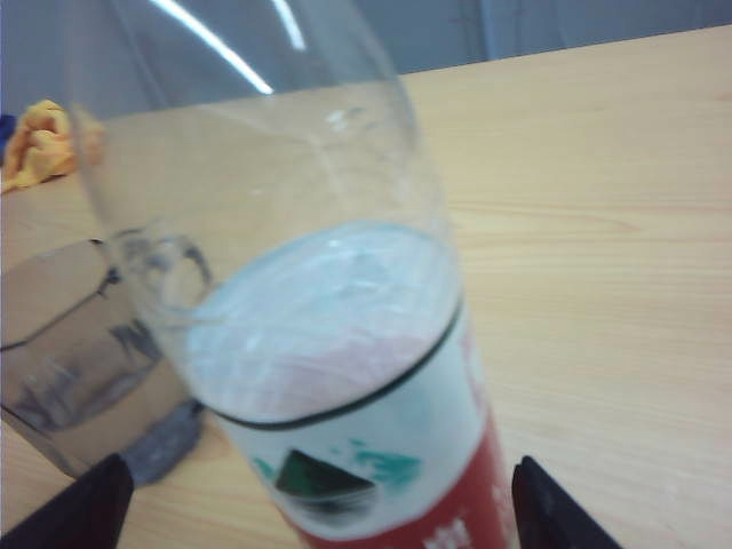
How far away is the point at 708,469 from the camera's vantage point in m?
0.19

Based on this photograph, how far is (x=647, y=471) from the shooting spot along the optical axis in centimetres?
19.3

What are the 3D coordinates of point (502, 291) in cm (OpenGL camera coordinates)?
(7.4, -1.0, -29.7)

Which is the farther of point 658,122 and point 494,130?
point 494,130

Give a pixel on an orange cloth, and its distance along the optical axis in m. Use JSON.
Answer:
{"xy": [41, 143], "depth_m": 0.771}

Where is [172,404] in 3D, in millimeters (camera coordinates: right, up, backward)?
(-95, -63, -249)

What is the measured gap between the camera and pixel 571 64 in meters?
0.56

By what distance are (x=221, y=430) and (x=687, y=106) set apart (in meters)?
0.41

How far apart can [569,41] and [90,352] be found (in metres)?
1.79

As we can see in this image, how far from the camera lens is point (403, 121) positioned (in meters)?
0.55

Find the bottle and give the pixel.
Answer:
[344,344]

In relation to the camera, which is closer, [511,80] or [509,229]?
[509,229]

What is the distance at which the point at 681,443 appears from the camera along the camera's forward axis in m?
0.20

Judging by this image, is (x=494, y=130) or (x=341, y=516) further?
(x=494, y=130)

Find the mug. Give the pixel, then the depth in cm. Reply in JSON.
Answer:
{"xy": [81, 344], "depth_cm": 20.3}

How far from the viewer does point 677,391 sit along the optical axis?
216 mm

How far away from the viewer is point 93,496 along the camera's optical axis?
3.35 inches

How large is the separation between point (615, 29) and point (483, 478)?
5.887 ft

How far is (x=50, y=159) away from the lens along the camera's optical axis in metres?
0.75

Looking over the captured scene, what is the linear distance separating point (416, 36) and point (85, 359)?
1.87m
